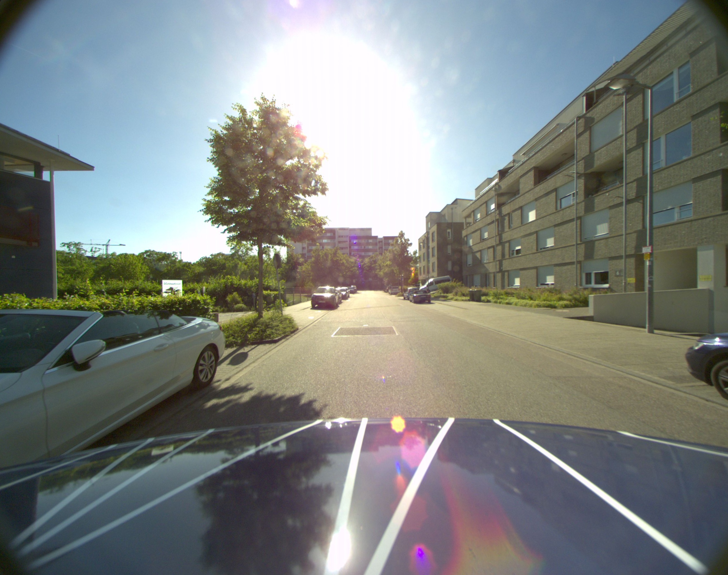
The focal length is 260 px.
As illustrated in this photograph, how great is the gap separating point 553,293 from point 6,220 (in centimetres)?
2895

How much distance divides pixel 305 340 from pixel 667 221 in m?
20.5

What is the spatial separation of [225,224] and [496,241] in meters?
28.9

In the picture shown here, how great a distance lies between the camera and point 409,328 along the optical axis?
10409 mm

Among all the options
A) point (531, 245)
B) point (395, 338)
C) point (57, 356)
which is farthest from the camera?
point (531, 245)

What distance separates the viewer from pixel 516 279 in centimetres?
2567

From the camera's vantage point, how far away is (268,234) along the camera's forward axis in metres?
7.32

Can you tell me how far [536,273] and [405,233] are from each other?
70.5 ft

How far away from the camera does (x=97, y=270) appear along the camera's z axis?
222 feet

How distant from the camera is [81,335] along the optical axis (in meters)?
2.46

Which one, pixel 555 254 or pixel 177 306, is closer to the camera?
pixel 177 306

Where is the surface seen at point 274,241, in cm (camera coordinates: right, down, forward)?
(-280, -149, 785)

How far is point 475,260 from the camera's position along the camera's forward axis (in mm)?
34913

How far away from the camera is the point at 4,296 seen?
9.73 meters

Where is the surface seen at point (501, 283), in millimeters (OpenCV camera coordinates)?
(15009, -768, 28187)

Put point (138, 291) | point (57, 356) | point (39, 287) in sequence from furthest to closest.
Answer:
1. point (138, 291)
2. point (39, 287)
3. point (57, 356)

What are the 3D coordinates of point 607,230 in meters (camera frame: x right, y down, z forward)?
(15.04, -3.69, 15.88)

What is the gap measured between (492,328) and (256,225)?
9.50 meters

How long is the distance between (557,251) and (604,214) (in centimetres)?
410

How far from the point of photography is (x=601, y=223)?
16.3 m

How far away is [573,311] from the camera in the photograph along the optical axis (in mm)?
14085

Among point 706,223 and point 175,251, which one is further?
point 175,251

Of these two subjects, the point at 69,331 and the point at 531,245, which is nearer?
the point at 69,331
